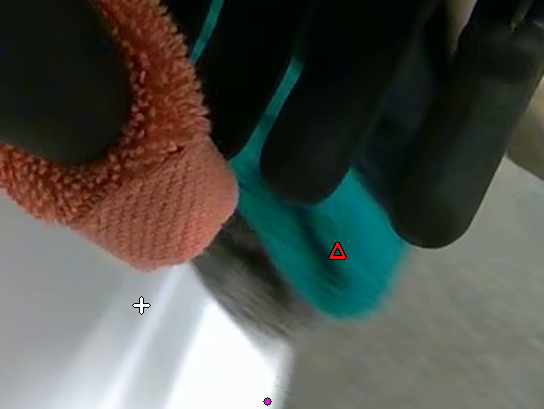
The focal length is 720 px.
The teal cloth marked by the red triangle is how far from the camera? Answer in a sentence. Its depth is about 0.222 meters.
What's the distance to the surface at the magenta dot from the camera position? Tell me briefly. Estimated at 0.253 meters.
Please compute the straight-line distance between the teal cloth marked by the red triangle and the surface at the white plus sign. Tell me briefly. 0.063 meters
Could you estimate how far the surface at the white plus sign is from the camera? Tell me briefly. Roughly 0.223 meters.
